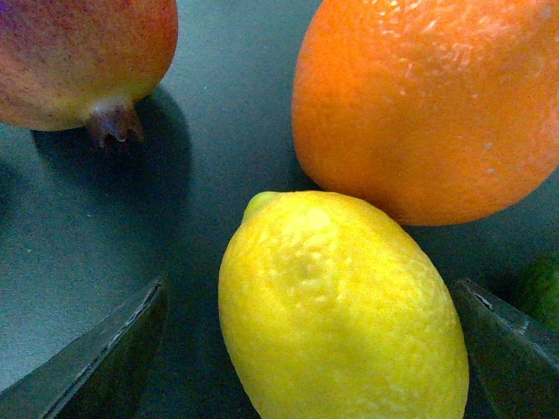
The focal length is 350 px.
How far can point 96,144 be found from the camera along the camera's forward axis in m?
0.116

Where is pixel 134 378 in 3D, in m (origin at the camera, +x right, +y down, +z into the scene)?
(-0.034, 0.039, 0.082)

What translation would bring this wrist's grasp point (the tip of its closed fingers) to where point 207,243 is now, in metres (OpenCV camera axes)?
(-0.034, -0.012, 0.027)

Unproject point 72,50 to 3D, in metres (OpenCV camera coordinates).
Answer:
(-0.053, -0.042, 0.087)

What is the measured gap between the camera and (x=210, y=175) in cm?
13.5

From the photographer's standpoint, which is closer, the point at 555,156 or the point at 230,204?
the point at 555,156

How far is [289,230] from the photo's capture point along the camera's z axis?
0.080 meters

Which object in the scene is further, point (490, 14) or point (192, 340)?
point (192, 340)

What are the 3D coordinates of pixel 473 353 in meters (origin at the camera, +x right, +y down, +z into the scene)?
(0.051, 0.037, 0.091)

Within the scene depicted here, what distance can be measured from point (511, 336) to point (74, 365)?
0.091 m

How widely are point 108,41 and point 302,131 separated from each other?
2.27 inches

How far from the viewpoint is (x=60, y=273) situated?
116mm

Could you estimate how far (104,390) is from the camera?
6.9 centimetres

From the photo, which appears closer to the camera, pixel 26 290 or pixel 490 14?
pixel 490 14

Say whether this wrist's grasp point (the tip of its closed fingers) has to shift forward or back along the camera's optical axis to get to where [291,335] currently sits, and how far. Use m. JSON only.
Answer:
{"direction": "back", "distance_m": 0.028}

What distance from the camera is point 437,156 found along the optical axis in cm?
8.3

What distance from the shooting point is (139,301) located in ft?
0.284

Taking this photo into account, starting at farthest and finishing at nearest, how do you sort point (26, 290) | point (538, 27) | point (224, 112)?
point (224, 112) > point (26, 290) > point (538, 27)

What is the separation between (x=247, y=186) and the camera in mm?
136

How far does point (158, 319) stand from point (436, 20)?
3.96 inches

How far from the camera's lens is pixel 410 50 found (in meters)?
0.076

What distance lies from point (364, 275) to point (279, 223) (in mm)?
22

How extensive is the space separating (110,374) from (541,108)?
109 millimetres

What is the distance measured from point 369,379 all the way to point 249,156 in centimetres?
9.5

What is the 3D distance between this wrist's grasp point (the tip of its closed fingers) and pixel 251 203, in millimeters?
33

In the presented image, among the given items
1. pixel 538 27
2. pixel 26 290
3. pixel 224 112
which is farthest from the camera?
pixel 224 112

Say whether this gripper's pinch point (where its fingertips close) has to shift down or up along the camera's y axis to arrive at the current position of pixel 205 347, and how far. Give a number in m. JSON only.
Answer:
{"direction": "down", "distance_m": 0.021}
